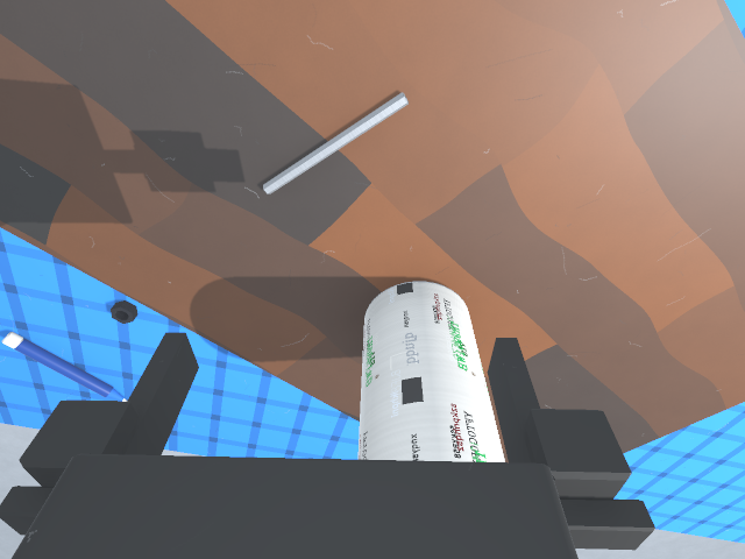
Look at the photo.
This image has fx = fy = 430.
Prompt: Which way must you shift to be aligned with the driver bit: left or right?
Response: left

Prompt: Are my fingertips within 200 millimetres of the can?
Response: yes

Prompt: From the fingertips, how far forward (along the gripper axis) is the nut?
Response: 115 millimetres

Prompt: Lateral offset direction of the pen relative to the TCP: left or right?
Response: left

